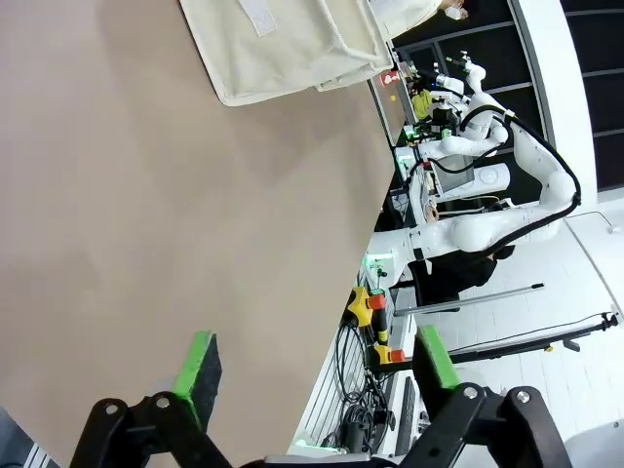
sensor-to-surface at (132, 89) distance ... 23.3 cm
camera range to the basket @ (289, 45) ... 29.5 cm
real distance the basket @ (289, 45) to the surface at (254, 91) ... 6.7 cm
the surface at (597, 257) z distance from camera ... 263.4 cm
the surface at (578, 417) compared to the surface at (563, 238), nearer ... the surface at (578, 417)
distance from the surface at (132, 89) to the surface at (200, 100) ... 8.3 cm
depth to the surface at (104, 314) ... 18.7 cm
the surface at (200, 100) depth (from camera) ... 30.7 cm
